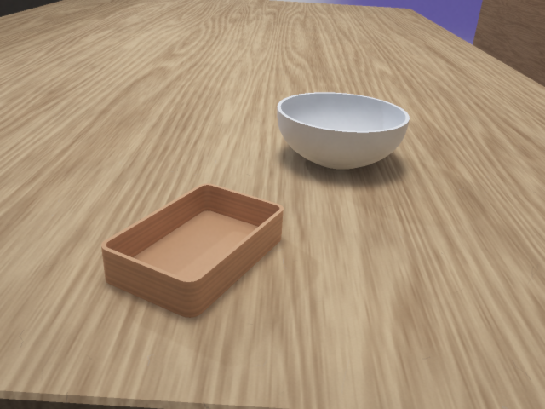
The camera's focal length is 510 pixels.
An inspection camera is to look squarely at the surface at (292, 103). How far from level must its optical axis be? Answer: 4°.
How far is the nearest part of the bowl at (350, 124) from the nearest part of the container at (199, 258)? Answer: 3.3 inches.
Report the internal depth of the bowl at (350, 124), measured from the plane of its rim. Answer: 1.5 inches.
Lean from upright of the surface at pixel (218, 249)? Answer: 90°.
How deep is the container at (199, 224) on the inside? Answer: 0.7 inches.
